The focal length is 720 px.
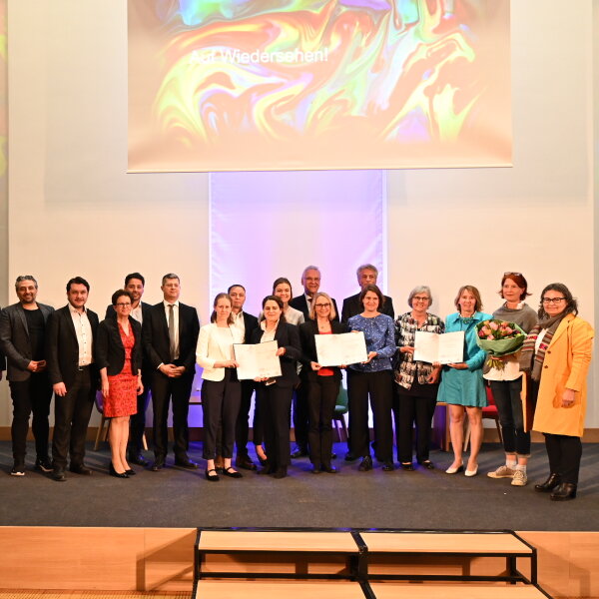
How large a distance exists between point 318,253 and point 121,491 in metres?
3.12

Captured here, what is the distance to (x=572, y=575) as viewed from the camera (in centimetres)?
394

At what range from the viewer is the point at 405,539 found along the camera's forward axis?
3.82 metres

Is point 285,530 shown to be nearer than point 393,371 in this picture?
Yes

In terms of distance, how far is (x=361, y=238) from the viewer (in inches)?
278

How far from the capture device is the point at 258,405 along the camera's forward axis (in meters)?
5.59

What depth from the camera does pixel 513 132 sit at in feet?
22.7

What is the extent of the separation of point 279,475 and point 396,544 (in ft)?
5.64

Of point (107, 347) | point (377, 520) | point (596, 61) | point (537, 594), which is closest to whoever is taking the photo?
point (537, 594)

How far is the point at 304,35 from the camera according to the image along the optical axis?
6082 millimetres

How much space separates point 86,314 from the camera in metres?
5.47

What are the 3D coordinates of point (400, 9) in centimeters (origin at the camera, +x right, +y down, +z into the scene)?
(86, -245, 604)

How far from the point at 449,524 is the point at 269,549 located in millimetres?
1178

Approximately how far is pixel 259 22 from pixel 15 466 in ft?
13.5

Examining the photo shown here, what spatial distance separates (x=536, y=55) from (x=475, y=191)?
141 cm

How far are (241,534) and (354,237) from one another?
3.80 m

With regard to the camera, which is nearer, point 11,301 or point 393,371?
point 393,371

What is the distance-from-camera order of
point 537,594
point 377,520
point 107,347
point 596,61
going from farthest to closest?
1. point 596,61
2. point 107,347
3. point 377,520
4. point 537,594

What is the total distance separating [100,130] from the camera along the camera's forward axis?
7008 mm

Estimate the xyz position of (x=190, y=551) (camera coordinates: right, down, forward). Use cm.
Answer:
(-61, 141, 399)

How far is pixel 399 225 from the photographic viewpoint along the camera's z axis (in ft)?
23.0

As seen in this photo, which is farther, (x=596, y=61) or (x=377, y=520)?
(x=596, y=61)

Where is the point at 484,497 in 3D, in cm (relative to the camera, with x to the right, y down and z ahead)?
(124, 133, 479)
